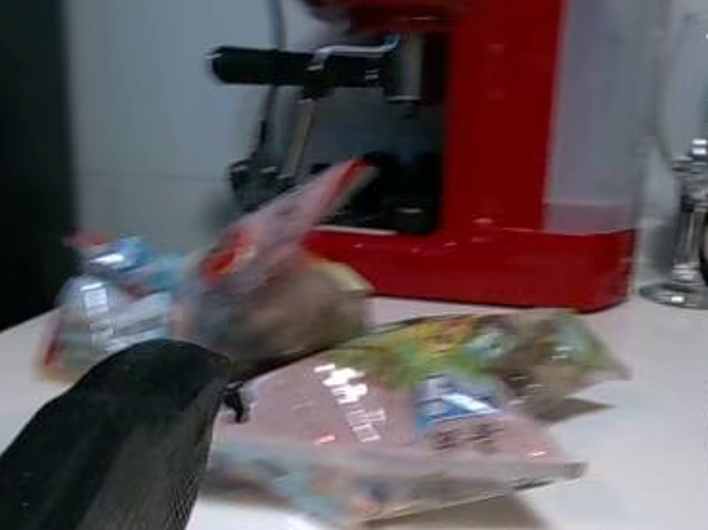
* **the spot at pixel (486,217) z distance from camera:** 488 millimetres
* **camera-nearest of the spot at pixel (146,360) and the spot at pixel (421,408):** The spot at pixel (146,360)
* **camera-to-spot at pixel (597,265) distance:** 489 millimetres
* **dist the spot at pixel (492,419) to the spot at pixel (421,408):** 21 millimetres
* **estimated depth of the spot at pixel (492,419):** 221 millimetres
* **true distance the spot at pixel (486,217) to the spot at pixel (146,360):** 416 millimetres
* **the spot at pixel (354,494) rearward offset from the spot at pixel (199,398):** 125 millimetres
